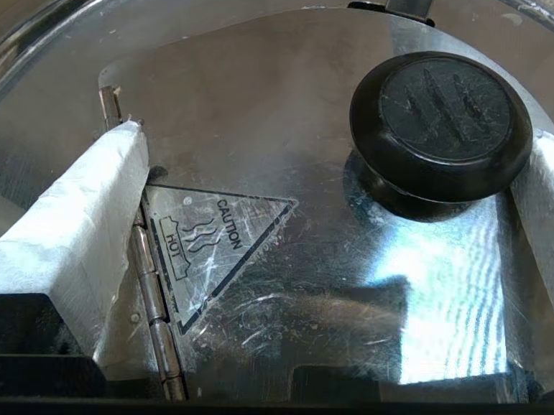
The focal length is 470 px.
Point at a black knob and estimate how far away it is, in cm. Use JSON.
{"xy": [440, 123], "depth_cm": 8.9}
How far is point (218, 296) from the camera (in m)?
0.092
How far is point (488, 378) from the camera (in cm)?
8.3
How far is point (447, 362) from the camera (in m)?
0.085
